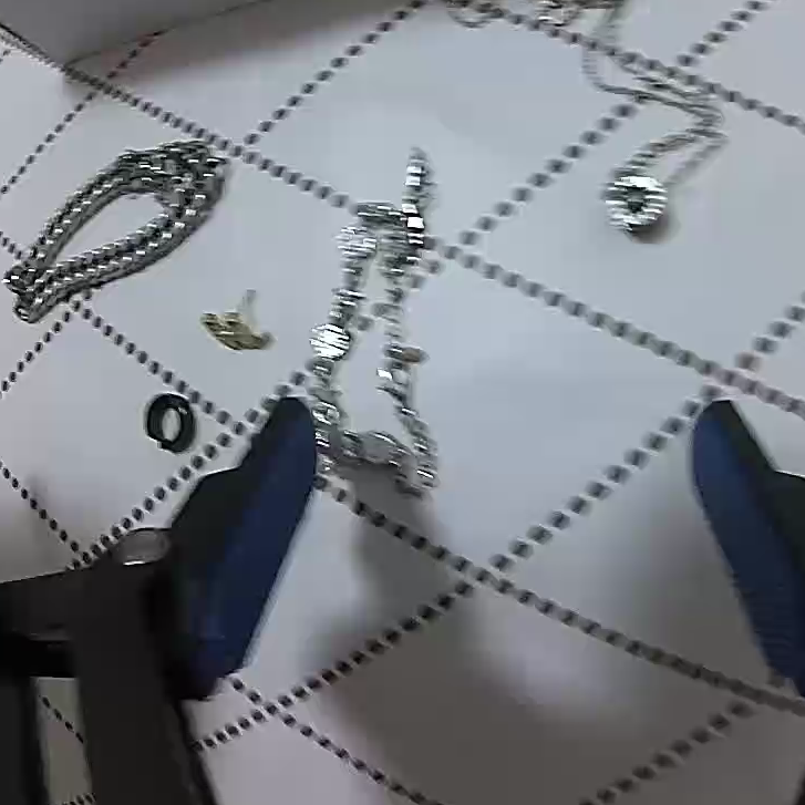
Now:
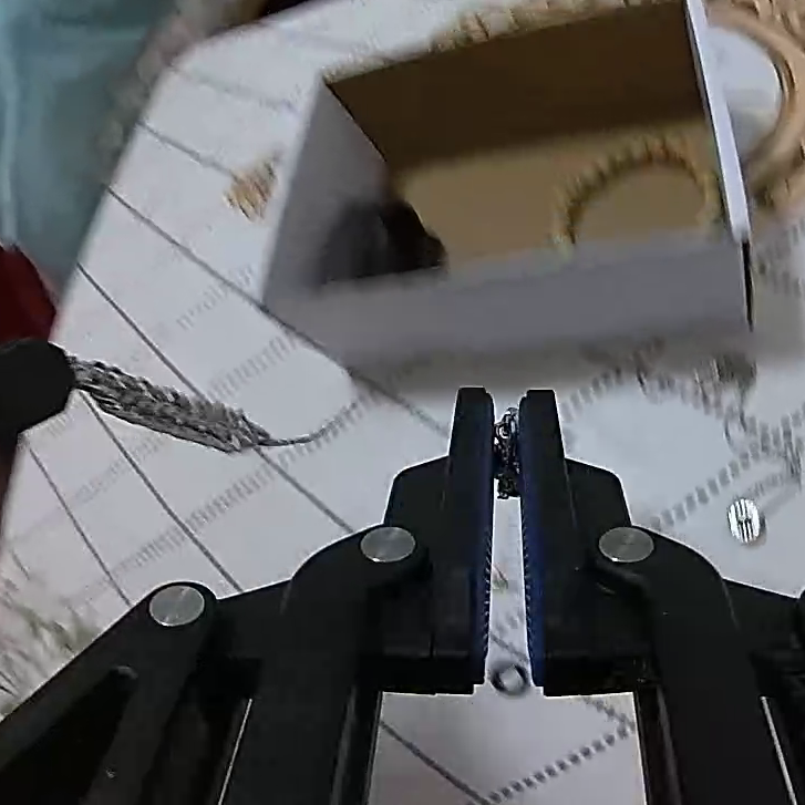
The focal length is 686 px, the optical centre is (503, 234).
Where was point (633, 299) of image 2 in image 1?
out of view
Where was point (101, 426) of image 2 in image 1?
out of view
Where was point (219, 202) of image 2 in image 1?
out of view
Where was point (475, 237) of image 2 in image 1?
out of view
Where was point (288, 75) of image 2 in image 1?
out of view
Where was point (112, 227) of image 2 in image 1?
out of view
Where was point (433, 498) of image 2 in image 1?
on the gripper
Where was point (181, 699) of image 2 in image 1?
on the gripper
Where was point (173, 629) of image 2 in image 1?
on the gripper
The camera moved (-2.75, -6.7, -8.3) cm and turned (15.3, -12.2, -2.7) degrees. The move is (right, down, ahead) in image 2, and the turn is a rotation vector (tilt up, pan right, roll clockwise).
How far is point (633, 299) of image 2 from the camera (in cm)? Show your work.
Match in image 1: out of view, so can't triangulate
Depth by eye ~ 23.1 cm
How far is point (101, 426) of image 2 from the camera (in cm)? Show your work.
Match in image 1: out of view, so can't triangulate
Depth by eye ~ 33.9 cm
